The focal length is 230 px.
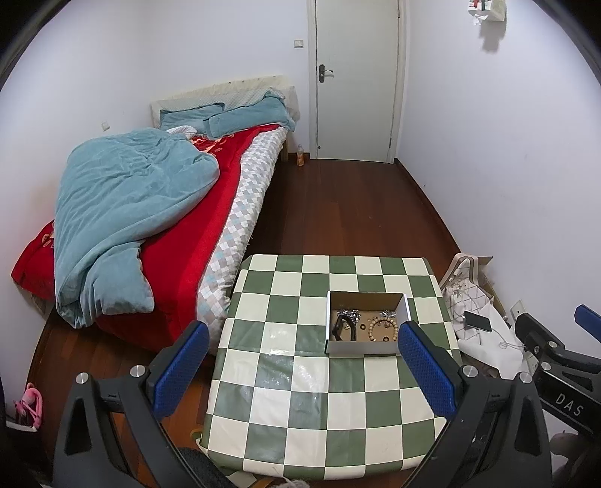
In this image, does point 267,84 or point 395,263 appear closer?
point 395,263

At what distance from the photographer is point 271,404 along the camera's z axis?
377mm

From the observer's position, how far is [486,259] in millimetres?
810

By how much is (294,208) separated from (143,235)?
3.809ft

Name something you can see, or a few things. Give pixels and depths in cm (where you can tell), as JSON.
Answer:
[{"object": "low bed", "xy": [210, 210], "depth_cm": 77.3}, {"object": "small table", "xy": [312, 394], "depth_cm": 39.3}, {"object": "white door", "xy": [357, 79], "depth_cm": 166.3}, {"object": "floor", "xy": [349, 210], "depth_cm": 161.1}, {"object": "light switch", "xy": [299, 43]}, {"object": "rumpled teal duvet", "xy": [124, 214], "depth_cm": 55.2}]

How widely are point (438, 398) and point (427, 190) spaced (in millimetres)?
1907

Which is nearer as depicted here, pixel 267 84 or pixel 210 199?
pixel 210 199

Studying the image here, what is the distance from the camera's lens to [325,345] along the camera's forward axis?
1.423 ft

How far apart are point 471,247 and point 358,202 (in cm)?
90.3

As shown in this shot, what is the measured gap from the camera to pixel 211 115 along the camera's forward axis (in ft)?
5.716

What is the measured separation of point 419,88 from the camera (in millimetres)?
1402

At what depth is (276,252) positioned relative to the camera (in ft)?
4.279

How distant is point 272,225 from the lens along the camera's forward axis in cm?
148.6

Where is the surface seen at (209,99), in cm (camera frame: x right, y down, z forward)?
(-91.2, -152.3, 174.6)

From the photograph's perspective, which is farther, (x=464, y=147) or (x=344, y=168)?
(x=344, y=168)

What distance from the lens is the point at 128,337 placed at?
628mm

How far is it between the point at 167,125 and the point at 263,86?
1052 mm

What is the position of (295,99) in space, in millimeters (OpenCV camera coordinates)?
(-71, -1469, 1821)
